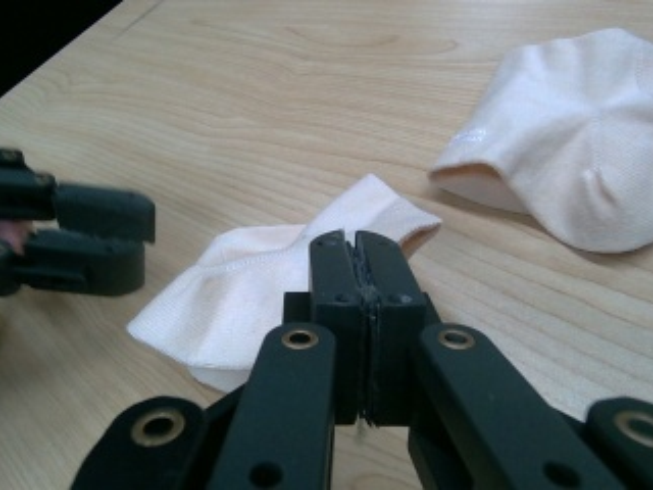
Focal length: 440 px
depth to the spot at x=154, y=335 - 18.1 centimeters
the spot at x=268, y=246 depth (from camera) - 20.2 centimeters
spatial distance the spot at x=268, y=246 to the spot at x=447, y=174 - 8.4 centimeters
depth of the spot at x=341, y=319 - 8.1 centimeters
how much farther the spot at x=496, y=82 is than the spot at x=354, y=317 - 12.2 centimeters
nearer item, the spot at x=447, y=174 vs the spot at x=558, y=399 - the spot at x=558, y=399
